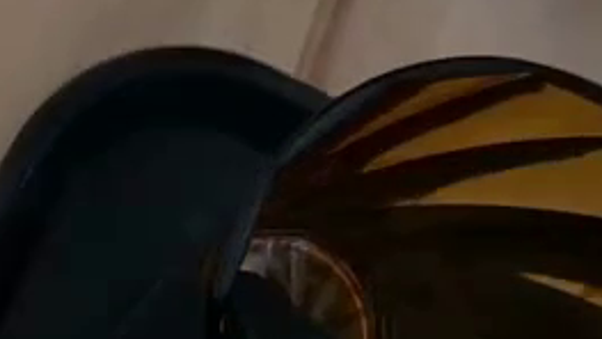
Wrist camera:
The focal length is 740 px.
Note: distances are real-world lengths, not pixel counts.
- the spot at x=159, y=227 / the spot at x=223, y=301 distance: 0.153 meters
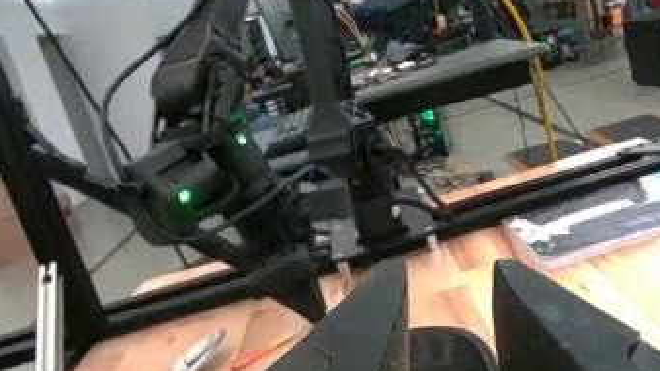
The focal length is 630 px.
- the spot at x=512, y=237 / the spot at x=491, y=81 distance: 0.670 meters
